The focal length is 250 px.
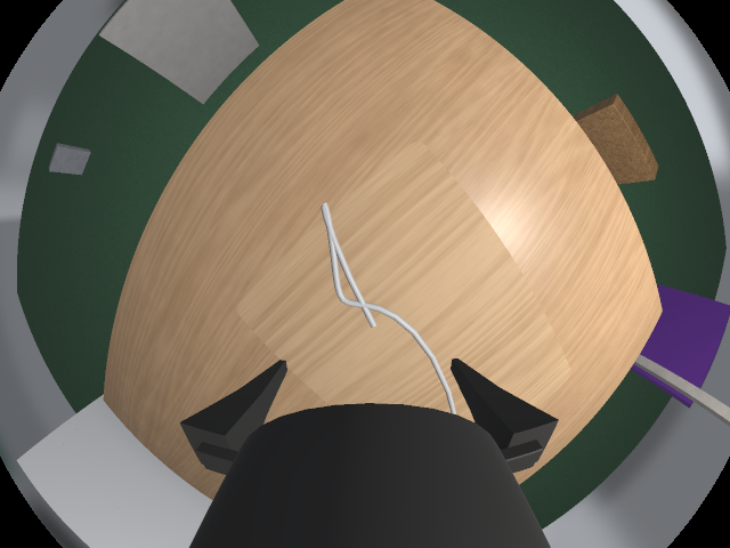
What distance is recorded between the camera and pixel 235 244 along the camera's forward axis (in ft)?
0.834

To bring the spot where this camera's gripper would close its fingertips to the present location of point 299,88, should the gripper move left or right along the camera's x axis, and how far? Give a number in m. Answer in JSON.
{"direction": "left", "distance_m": 0.076}

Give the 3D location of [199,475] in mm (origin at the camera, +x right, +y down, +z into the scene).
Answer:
(-348, 422, 330)

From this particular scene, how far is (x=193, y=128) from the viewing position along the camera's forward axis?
999mm

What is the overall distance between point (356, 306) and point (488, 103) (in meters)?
0.278

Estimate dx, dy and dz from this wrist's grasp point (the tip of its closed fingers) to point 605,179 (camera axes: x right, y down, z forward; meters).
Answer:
(0.343, -0.188, 0.093)

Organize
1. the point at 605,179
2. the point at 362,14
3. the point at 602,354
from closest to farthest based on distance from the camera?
1. the point at 362,14
2. the point at 605,179
3. the point at 602,354

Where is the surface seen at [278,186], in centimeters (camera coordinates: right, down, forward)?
(-9.0, -9.1, 24.4)

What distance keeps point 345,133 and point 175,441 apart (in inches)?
23.03

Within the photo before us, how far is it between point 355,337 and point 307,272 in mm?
85

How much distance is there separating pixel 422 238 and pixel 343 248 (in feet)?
0.260

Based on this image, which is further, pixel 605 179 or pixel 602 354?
pixel 602 354

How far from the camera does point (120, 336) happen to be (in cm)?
28.1

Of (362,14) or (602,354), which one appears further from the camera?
(602,354)

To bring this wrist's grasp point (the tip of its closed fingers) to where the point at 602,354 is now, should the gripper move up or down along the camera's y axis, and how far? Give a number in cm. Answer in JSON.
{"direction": "down", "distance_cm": 7.9}

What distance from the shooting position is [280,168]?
241 millimetres

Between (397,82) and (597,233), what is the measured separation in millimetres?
324

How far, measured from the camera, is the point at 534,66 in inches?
35.33

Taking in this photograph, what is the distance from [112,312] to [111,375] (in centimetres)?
160.7

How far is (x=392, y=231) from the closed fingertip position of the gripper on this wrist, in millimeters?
148

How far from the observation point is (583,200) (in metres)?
0.237

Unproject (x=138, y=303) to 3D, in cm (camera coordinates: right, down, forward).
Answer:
(-33.6, 4.3, 27.0)

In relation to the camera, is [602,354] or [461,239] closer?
[461,239]

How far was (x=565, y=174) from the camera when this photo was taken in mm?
233

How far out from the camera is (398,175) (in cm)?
23.9

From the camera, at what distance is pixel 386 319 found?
0.859 feet

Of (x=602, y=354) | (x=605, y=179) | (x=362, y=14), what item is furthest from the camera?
(x=602, y=354)
